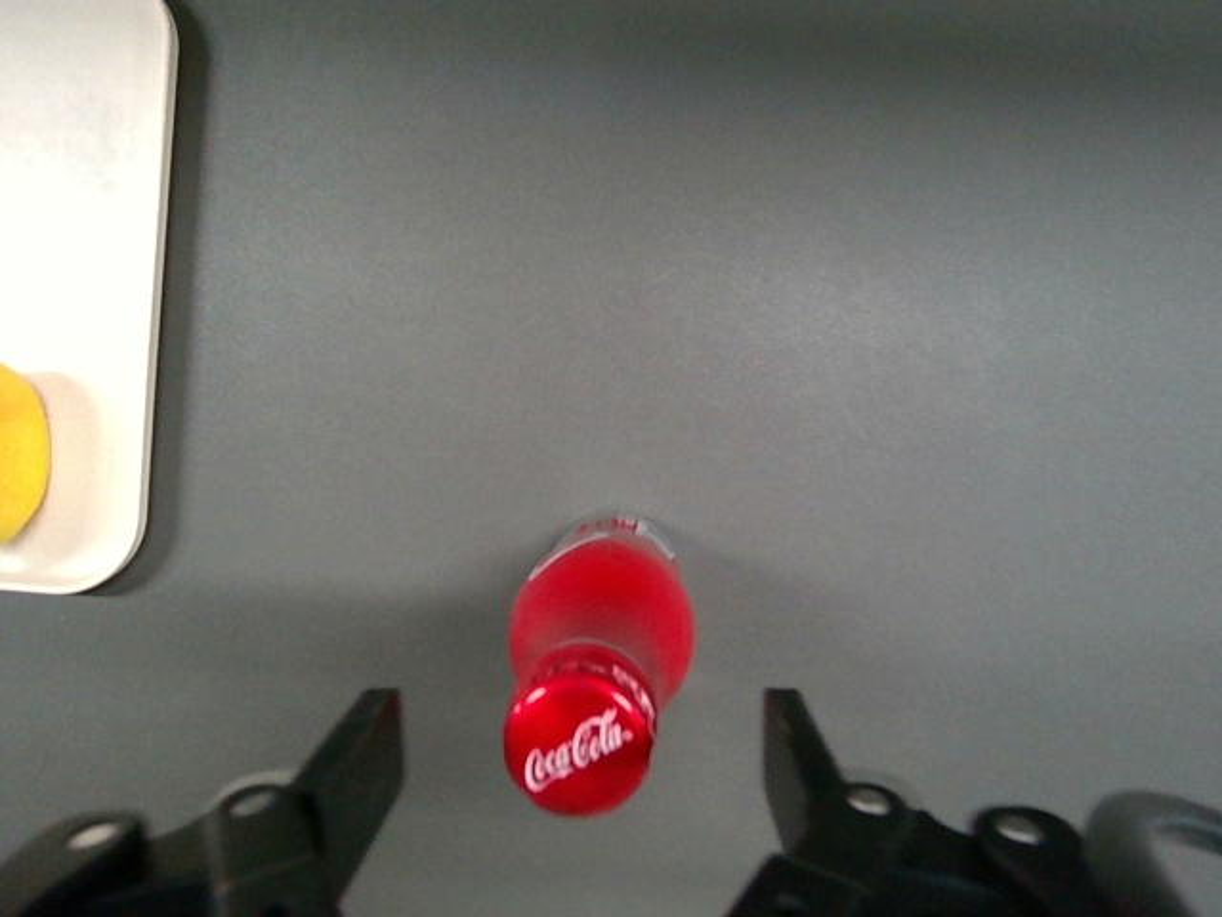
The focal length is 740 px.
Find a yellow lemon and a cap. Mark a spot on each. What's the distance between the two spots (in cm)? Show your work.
Yellow lemon: pixel (23, 419), depth ≈ 28.8 cm
Cap: pixel (583, 717), depth ≈ 13.6 cm
Difference across the image ≈ 23.8 cm
Depth difference = 28.8 - 13.6 = 15.2 cm
Distance = √(difference across the image² + depth difference²) = √(23.8² + 15.2²) = 28.2 cm
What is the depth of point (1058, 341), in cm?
30.5
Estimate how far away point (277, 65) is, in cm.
30.6
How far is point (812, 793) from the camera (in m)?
0.104
